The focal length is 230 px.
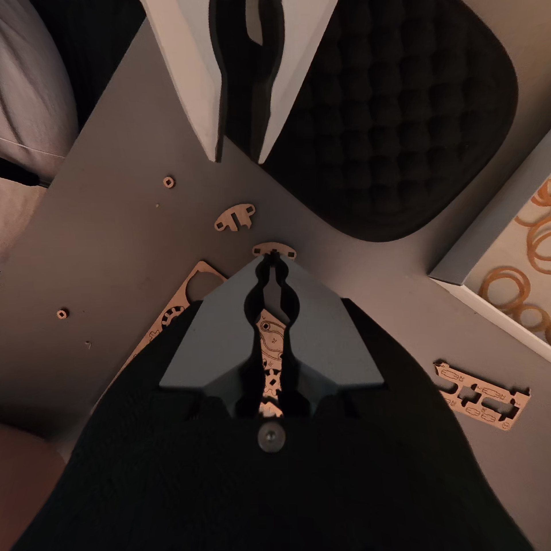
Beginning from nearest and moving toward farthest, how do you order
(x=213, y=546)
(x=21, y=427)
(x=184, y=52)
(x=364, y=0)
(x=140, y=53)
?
(x=213, y=546) → (x=184, y=52) → (x=364, y=0) → (x=140, y=53) → (x=21, y=427)

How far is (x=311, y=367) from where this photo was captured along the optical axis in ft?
0.23

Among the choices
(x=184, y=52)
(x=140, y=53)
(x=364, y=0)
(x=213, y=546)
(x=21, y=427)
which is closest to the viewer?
(x=213, y=546)

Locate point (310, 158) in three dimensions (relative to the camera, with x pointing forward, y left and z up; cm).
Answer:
(13.7, -2.1, 6.9)

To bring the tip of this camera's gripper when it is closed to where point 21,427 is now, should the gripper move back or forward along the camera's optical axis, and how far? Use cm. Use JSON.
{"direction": "forward", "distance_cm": 5.2}

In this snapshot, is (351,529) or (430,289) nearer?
(351,529)

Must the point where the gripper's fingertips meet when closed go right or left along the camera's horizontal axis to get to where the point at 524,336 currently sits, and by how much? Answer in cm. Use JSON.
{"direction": "right", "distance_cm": 15.0}

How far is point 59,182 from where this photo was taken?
170 mm

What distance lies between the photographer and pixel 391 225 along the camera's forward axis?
5.50 inches

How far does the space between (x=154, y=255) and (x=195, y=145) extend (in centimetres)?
8.3

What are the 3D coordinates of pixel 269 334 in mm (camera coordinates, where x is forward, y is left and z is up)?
(172, 5, -44)

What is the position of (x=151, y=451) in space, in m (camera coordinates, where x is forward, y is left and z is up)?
(0.048, 0.026, -0.036)

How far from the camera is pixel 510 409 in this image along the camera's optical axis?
0.548 ft

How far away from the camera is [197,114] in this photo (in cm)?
8.2

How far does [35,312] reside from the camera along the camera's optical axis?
187 millimetres

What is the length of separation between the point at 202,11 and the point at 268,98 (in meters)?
0.03

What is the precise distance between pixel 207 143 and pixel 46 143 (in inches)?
10.49

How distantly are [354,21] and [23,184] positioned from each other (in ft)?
1.02

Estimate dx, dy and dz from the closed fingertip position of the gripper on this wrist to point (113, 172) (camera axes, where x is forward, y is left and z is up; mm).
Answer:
(12, 114, 60)

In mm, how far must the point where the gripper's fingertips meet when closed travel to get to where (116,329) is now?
140

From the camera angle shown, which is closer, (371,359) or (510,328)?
(371,359)

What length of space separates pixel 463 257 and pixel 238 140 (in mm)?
155

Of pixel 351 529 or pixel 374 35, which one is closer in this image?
pixel 351 529

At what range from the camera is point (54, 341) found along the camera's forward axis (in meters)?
0.19

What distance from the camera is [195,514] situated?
4.0cm

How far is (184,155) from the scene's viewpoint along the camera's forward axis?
0.524ft

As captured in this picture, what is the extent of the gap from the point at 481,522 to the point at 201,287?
0.539 ft
